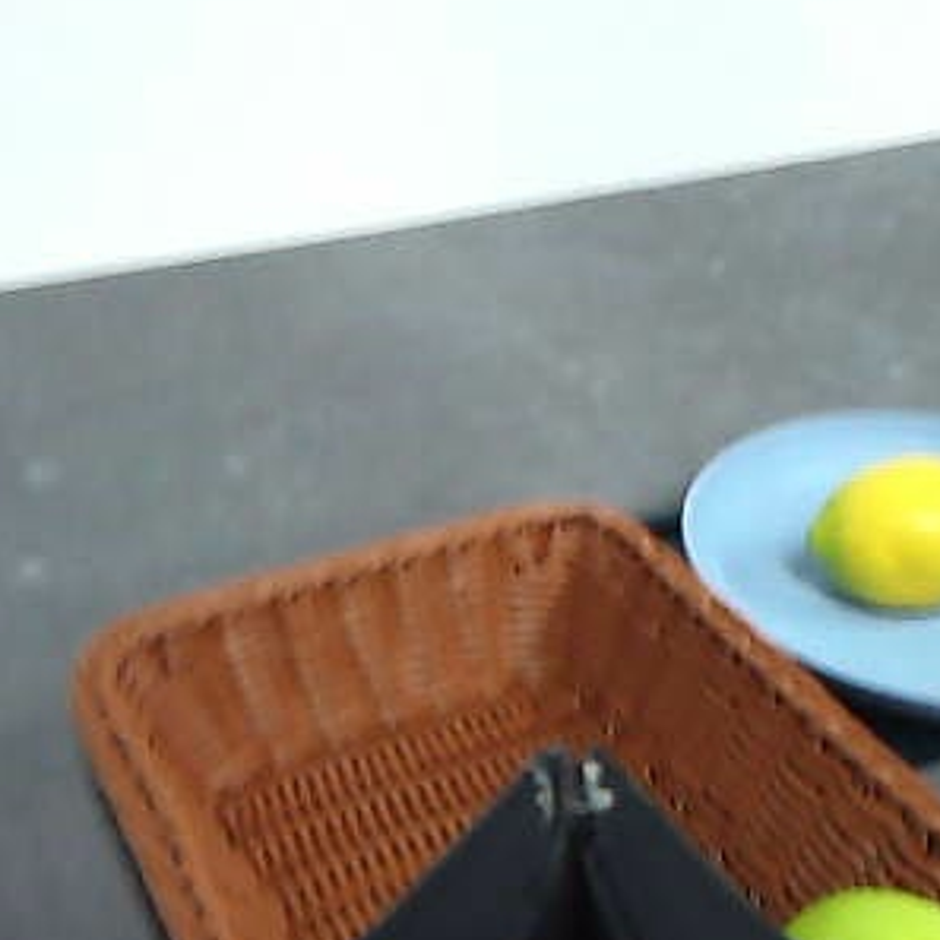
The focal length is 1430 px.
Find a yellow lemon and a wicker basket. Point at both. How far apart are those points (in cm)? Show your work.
Yellow lemon: pixel (916, 530), depth ≈ 52.4 cm
Wicker basket: pixel (299, 729), depth ≈ 46.9 cm
Difference across the image ≈ 22.4 cm
Depth difference = 52.4 - 46.9 = 5.5 cm
Straight-line distance = √(difference across the image² + depth difference²) = √(22.4² + 5.5²) = 23.1 cm
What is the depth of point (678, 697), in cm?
45.8
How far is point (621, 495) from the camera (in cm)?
62.5
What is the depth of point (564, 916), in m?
0.113
